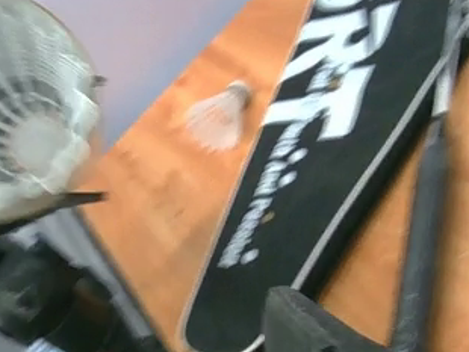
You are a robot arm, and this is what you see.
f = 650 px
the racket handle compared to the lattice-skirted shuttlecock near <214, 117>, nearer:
The racket handle
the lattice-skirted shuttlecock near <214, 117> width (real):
65 millimeters
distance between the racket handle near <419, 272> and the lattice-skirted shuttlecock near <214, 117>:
312 millimeters
